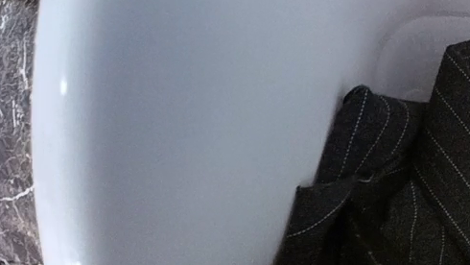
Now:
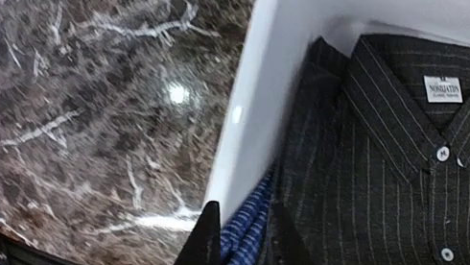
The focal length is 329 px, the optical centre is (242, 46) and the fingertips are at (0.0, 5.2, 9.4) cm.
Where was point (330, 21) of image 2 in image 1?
[377, 28]
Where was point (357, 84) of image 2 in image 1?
[451, 164]
